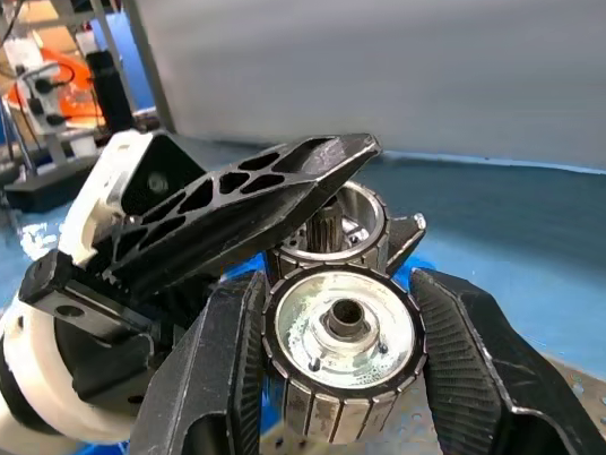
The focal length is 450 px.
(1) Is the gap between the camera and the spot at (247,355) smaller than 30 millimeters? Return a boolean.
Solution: False
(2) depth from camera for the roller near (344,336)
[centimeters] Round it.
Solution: 8 centimeters
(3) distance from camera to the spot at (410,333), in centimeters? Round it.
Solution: 9 centimeters
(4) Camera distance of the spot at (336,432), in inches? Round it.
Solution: 3 inches
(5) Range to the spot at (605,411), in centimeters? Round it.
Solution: 24 centimeters
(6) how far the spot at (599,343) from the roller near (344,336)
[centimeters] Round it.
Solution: 29 centimeters
